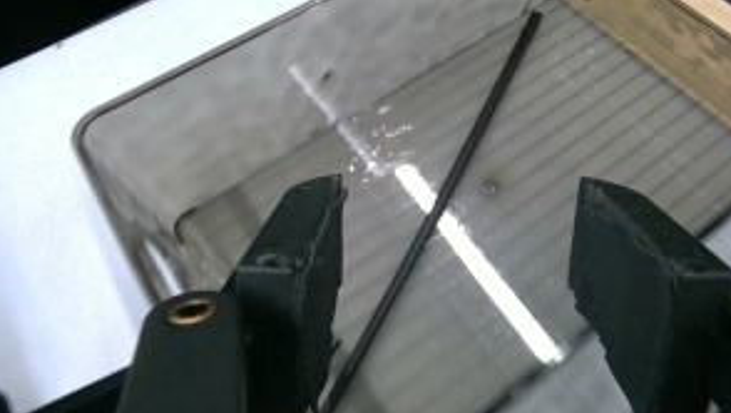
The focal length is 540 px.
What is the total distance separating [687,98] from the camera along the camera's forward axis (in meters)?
0.254

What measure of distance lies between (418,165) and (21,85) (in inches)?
8.99

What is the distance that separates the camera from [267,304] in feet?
0.241

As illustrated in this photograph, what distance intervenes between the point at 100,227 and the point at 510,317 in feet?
0.626

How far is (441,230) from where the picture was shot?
0.781ft

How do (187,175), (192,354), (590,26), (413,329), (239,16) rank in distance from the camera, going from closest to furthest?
(192,354)
(413,329)
(187,175)
(590,26)
(239,16)

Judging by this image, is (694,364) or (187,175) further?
(187,175)

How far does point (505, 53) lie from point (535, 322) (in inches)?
5.65

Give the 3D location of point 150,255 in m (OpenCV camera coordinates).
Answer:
(-0.069, 0.015, 0.181)

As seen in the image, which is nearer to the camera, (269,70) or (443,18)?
(269,70)

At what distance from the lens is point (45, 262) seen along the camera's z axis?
256 millimetres

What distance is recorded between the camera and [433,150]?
0.843ft

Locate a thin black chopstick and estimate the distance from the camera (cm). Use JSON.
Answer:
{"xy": [438, 207], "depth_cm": 24.2}

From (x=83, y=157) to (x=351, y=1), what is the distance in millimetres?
116

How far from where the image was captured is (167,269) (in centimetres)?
20.0

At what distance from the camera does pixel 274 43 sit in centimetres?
21.3

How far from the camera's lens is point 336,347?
0.724 ft

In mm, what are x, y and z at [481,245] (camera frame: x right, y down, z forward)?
(51, 17, 233)
